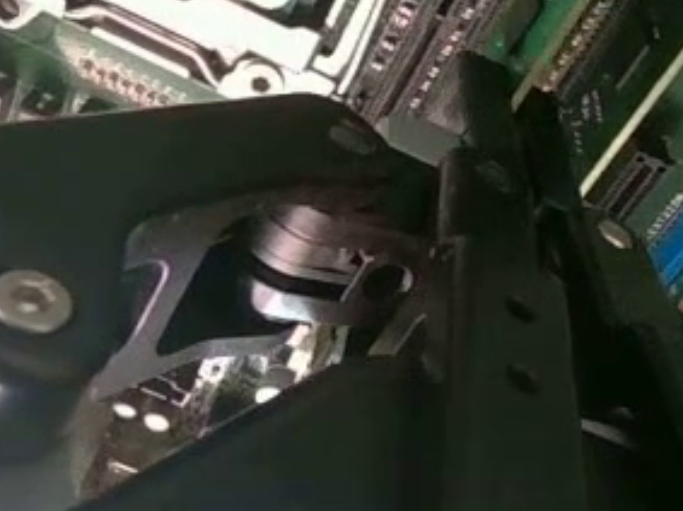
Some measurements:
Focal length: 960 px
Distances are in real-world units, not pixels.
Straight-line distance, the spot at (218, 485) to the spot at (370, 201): two inches.
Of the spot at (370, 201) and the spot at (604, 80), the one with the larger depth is the spot at (604, 80).
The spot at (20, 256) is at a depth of three inches.
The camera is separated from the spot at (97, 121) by four inches.
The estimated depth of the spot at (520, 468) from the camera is three inches.
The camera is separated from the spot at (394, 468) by three inches.
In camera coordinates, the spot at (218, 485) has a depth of three inches.
